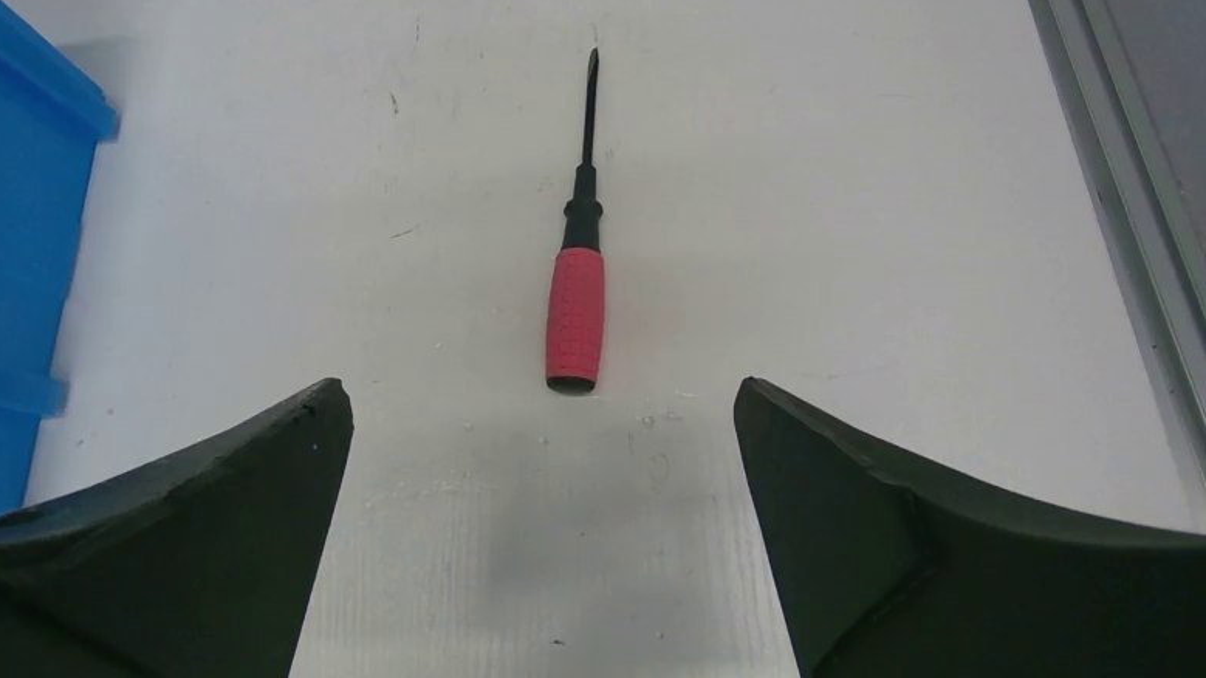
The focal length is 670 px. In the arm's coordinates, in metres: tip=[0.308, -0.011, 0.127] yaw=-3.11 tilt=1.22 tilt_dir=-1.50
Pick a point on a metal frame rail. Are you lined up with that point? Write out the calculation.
Metal frame rail: pixel (1116, 167)
Spot straight below the gripper: (581, 457)
Gap right in the picture ≈ 0.229 m
Gap up in the picture ≈ 0.118 m
Picture right, in the arm's axes = (cos(yaw), sin(yaw)) = (cos(-3.11), sin(-3.11)) = (-1.000, -0.032)
Picture up, in the arm's axes = (-sin(yaw), cos(yaw)) = (0.032, -1.000)
Move = gap right × picture right + gap up × picture up = 0.229 × (-1.000, -0.032) + 0.118 × (0.032, -1.000) = (-0.225, -0.125) m
Target = tip + move = (0.308, -0.011) + (-0.225, -0.125) = (0.083, -0.136) m
Distance to move = √((-0.225)² + (-0.125)²) = 0.257 m
Lined up (within 0.02 m)? 0.257 ≥ 0.02, so no
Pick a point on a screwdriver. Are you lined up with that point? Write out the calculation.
Screwdriver: pixel (576, 296)
Spot straight below the gripper: (581, 457)
Gap right in the picture ≈ 0.001 m
Gap up in the picture ≈ 0.058 m
Picture right, in the arm's axes = (cos(yaw), sin(yaw)) = (cos(-3.11), sin(-3.11)) = (-1.000, -0.032)
Picture up, in the arm's axes = (-sin(yaw), cos(yaw)) = (0.032, -1.000)
Move = gap right × picture right + gap up × picture up = 0.001 × (-1.000, -0.032) + 0.058 × (0.032, -1.000) = (0.001, -0.058) m
Target = tip + move = (0.308, -0.011) + (0.001, -0.058) = (0.309, -0.069) m
Distance to move = √(0.001² + (-0.058)²) = 0.058 m
Lined up (within 0.02 m)? 0.058 ≥ 0.02, so no
